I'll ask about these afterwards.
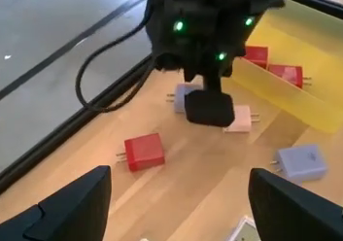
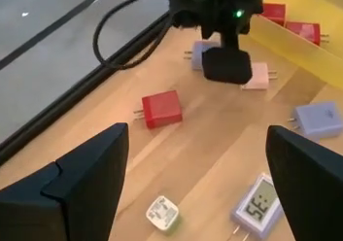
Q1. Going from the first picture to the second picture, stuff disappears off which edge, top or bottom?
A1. Top.

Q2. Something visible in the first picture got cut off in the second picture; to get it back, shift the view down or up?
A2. Up.

